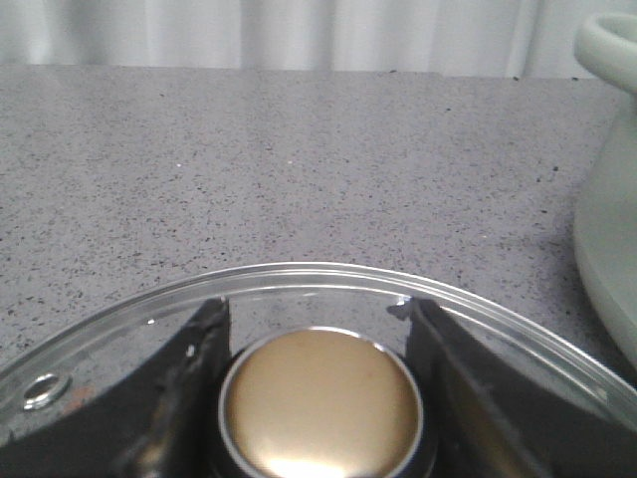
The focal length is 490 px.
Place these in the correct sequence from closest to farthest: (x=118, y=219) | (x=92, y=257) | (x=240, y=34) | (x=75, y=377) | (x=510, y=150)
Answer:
(x=75, y=377)
(x=92, y=257)
(x=118, y=219)
(x=510, y=150)
(x=240, y=34)

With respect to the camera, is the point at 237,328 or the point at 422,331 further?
the point at 237,328

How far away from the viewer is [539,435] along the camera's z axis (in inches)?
2.38

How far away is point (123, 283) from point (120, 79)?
0.31 m

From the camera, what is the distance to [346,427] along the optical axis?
0.10 metres

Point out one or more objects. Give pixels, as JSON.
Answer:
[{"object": "glass lid", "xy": [299, 285]}]

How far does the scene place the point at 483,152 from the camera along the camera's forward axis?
36.5 cm

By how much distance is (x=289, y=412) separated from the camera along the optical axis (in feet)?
0.35

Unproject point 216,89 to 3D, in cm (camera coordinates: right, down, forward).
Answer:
(-9.6, -12.1, 45.8)

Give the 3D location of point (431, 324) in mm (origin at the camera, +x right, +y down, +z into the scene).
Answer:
(23, 21, 99)

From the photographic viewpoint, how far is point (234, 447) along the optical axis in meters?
0.09

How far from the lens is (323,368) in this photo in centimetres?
11.6

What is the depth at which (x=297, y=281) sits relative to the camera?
0.23m

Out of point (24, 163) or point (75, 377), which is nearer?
point (75, 377)

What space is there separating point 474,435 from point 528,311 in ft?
0.54

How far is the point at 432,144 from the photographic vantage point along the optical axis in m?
0.37

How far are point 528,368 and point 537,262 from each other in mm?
79

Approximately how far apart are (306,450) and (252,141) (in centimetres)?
29.3
